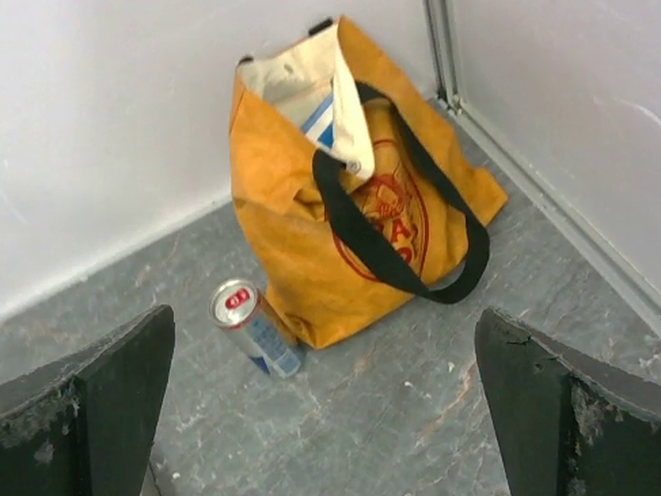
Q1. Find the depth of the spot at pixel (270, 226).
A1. 546 millimeters

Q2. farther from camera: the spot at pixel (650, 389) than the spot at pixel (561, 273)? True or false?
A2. false

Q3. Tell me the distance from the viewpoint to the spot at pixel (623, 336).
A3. 510 millimeters

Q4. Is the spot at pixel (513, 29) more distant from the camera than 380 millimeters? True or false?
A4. true

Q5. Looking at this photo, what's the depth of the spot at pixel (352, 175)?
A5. 452 millimeters

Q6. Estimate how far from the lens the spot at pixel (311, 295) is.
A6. 563 millimeters

